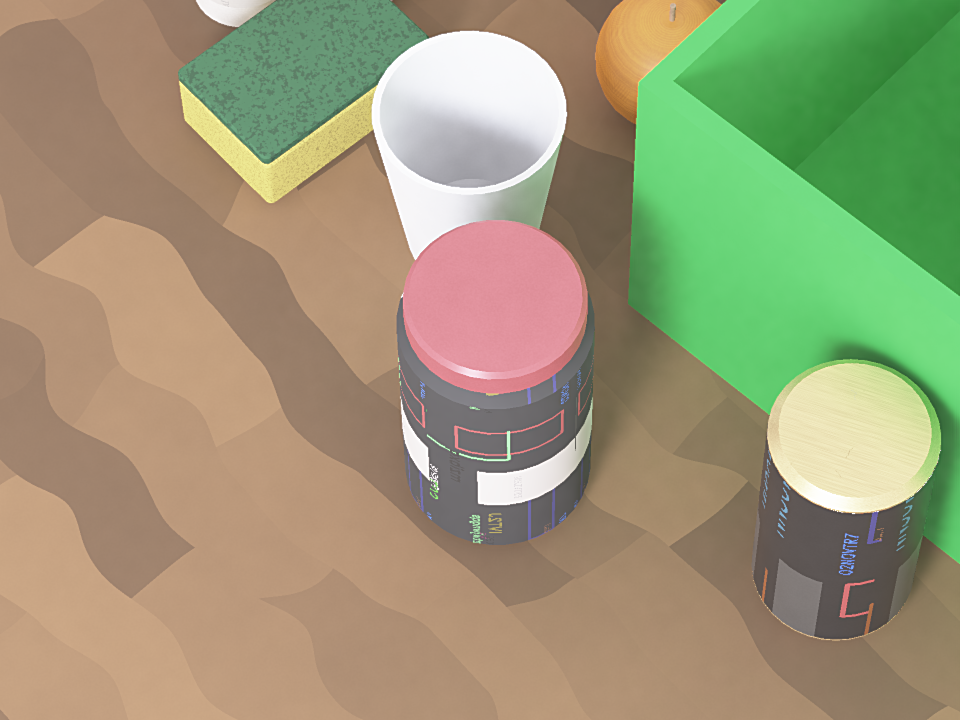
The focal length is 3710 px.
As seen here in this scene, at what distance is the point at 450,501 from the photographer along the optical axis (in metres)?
1.494

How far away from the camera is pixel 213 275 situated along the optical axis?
5.208 ft

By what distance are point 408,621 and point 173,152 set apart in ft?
0.817

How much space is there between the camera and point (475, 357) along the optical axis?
140.3 cm

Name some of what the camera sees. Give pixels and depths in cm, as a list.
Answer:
- can (844, 498): 139.5 cm
- sponge (294, 86): 158.9 cm

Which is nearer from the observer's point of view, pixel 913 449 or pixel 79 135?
pixel 913 449

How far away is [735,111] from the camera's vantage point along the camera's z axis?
150.5cm

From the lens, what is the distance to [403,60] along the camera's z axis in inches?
60.10

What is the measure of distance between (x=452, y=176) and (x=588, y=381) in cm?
18.4

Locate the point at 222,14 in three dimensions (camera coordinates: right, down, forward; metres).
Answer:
(-0.114, -0.153, 1.644)

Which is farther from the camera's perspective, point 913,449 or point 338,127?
point 338,127

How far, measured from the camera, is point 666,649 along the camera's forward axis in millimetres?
1499

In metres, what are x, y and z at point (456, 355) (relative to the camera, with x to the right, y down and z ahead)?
(-0.009, -0.002, 1.404)

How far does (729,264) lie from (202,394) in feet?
0.773

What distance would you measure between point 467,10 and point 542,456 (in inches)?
10.87

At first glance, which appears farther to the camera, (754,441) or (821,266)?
(754,441)

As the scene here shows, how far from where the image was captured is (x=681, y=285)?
60.13 inches

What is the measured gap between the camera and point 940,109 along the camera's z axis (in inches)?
63.82
